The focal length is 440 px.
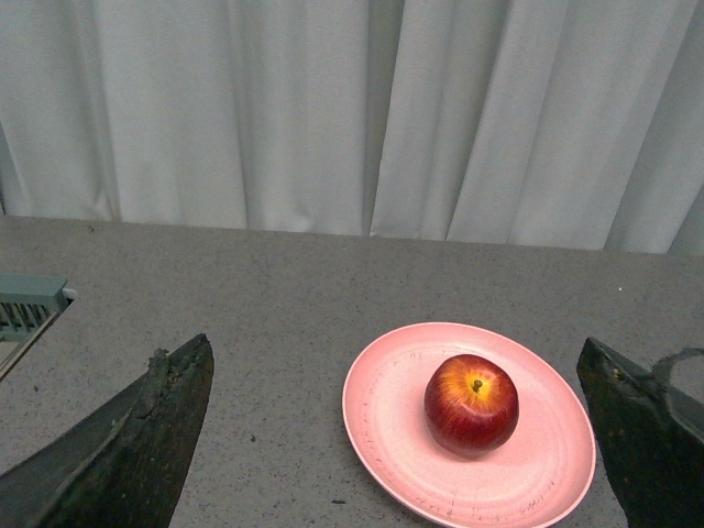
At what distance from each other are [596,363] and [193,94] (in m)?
0.618

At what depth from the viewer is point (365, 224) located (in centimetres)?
71.0

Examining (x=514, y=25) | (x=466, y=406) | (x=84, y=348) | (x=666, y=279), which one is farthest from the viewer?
(x=666, y=279)

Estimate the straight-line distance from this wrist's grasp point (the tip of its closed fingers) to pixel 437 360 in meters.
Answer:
0.390

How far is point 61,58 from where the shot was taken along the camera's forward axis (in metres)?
0.576

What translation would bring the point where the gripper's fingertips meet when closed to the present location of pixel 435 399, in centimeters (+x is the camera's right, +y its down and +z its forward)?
(5.9, 8.8, 26.0)

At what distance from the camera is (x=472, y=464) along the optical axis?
14.82 inches

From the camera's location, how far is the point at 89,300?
53.6 cm

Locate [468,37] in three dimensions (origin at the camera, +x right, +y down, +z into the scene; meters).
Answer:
(0.150, -0.298, 0.559)

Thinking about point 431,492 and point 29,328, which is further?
point 29,328

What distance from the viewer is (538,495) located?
356 mm

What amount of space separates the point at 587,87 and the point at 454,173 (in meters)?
0.205

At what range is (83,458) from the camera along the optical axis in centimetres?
6.3

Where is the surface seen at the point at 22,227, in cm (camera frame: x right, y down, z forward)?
(-50.5, -6.7, 66.7)

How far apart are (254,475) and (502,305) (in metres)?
0.378

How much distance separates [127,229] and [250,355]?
1.150 ft

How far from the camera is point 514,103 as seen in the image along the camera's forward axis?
0.588 m

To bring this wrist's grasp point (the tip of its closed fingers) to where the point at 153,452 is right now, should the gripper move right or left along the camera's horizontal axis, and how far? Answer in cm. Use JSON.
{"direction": "left", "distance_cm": 4.4}

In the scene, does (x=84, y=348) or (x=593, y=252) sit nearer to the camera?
(x=84, y=348)

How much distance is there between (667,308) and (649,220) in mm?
175

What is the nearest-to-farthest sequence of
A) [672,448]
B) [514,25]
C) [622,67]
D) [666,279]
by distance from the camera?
[672,448]
[514,25]
[622,67]
[666,279]

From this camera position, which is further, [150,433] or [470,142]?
[470,142]

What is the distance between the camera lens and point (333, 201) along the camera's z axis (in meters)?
0.677

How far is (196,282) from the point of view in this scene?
57.7 cm

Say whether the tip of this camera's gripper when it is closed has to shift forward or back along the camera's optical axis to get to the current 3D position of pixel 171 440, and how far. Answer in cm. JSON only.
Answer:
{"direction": "back", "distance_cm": 2.2}

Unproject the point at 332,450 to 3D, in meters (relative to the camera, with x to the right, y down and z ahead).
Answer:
(-0.016, 0.158, 0.384)

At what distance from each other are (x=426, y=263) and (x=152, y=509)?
1.964 ft
